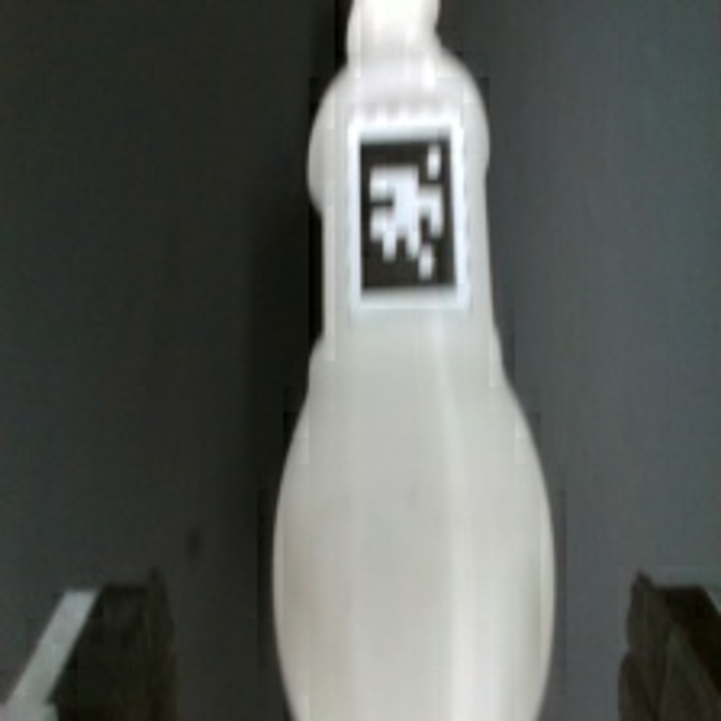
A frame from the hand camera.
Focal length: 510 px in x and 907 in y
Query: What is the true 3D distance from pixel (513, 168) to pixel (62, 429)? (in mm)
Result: about 135 millimeters
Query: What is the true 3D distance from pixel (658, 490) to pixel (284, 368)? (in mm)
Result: about 109 millimeters
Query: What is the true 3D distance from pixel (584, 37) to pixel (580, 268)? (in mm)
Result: about 43 millimeters
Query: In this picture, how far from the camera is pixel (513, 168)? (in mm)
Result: about 155 millimeters
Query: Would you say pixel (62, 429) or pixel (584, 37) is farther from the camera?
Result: pixel (584, 37)
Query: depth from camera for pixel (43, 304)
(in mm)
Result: about 141 millimeters
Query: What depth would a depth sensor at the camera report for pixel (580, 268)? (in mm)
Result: about 153 millimeters
